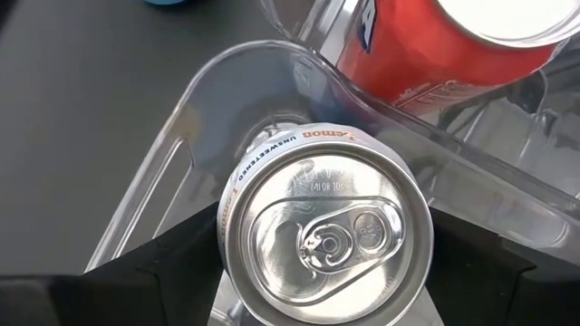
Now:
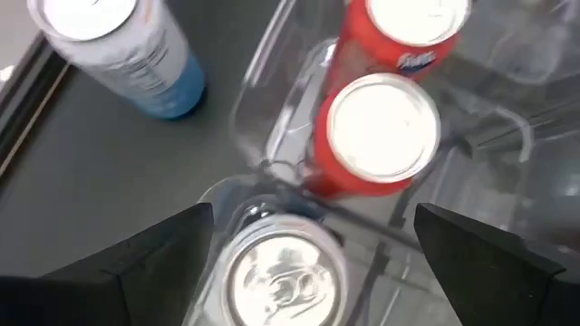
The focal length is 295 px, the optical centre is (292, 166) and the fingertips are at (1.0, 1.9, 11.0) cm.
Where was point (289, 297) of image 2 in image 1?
[338, 254]
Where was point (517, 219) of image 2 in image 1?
out of view
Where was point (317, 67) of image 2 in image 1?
out of view
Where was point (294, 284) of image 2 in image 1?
[345, 233]
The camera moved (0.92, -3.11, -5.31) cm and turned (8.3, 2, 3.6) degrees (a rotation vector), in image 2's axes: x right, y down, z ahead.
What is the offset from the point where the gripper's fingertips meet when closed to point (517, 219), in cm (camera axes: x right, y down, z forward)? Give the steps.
Same point in image 1: out of view, so can't triangulate
Estimated depth ≈ 26.9 cm
Right of the camera ≈ 20.8 cm
Down from the camera ≈ 5.0 cm
From the fingertips = (right, down, depth) - fingertips = (20.8, 5.0, 26.9) - (1.0, 1.9, 11.0) = (19.8, 3.1, 15.9) cm
Between the fingers? no
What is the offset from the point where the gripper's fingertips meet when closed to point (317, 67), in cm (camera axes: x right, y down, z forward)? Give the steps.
Same point in image 1: out of view, so can't triangulate
Estimated depth ≈ 28.0 cm
Right of the camera = (x - centre x) × depth / focal length = (317 - 292) × 28.0 / 295 = 2.4 cm
Down from the camera = (y - centre y) × depth / focal length = (67 - 166) × 28.0 / 295 = -9.4 cm
From the fingertips = (right, down, depth) - fingertips = (2.4, -9.4, 28.0) - (1.0, 1.9, 11.0) = (1.4, -11.3, 17.0) cm
Between the fingers? no
